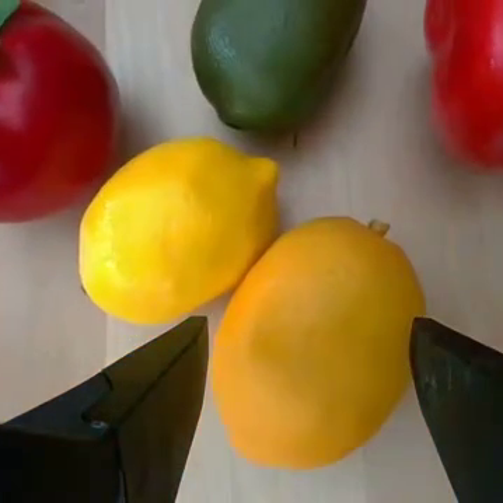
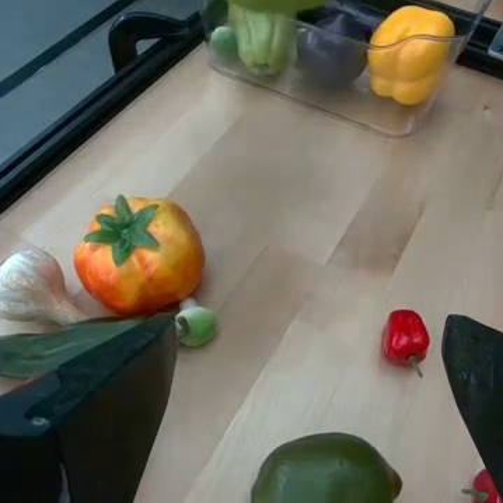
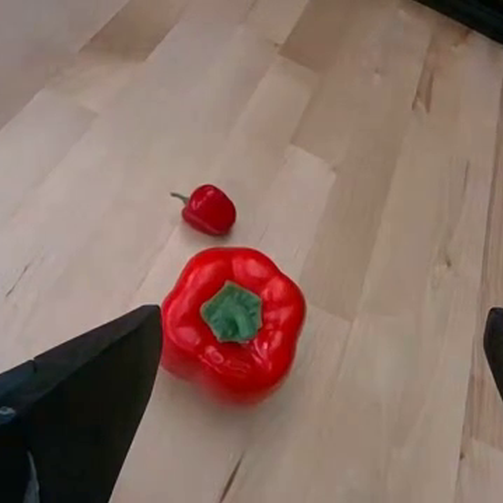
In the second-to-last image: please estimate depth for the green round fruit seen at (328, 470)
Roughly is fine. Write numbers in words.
two hundred twenty-four millimetres
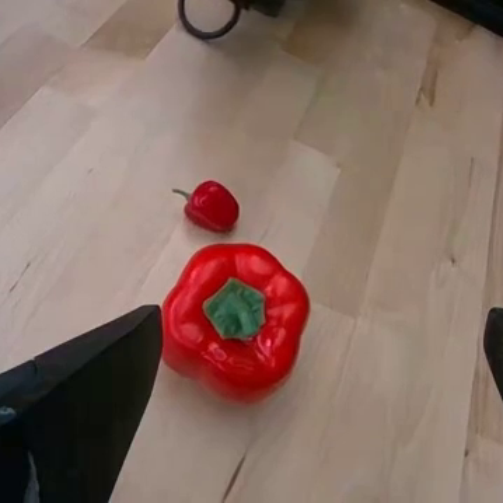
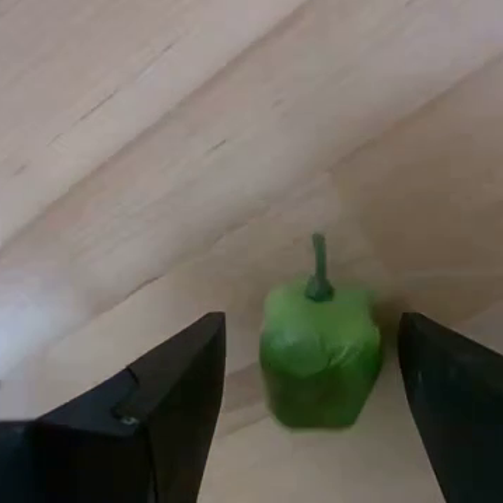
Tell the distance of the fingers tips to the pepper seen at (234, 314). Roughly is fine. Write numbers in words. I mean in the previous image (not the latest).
one hundred seven millimetres
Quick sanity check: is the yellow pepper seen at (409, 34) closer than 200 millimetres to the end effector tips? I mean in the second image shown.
no
